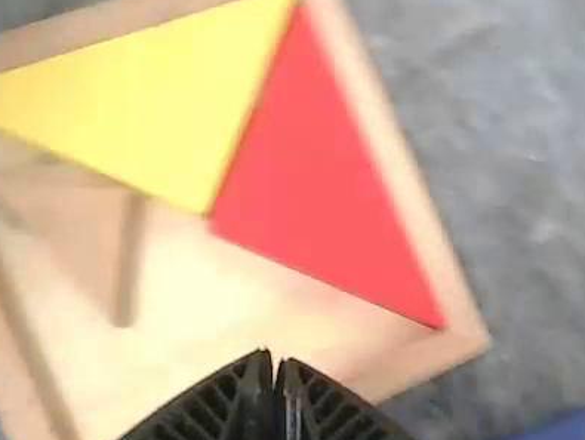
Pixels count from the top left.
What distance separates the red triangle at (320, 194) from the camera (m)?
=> 0.183 metres.
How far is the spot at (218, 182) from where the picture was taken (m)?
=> 0.180 metres.
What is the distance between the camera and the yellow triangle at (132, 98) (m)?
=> 0.178 metres.
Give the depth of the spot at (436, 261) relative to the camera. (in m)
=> 0.189 metres.
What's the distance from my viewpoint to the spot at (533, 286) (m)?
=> 0.197 metres.
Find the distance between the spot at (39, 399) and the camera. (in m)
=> 0.168 metres.
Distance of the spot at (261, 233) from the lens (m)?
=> 0.181 metres.
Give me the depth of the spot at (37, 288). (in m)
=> 0.171 metres.
